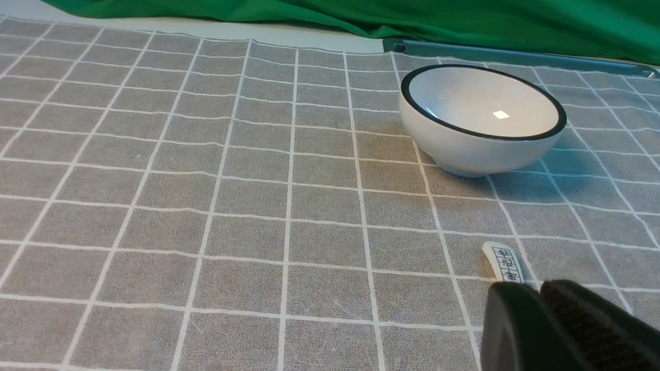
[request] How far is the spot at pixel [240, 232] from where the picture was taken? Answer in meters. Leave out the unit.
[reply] 0.357
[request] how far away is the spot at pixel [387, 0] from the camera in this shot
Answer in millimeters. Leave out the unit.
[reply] 626
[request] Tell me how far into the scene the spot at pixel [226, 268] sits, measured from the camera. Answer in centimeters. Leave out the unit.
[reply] 33.1
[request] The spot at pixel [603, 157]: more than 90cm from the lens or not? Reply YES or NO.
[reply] NO
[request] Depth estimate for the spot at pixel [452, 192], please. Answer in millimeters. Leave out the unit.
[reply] 405
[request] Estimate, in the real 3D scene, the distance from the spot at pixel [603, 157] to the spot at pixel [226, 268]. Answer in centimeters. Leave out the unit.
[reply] 31.8
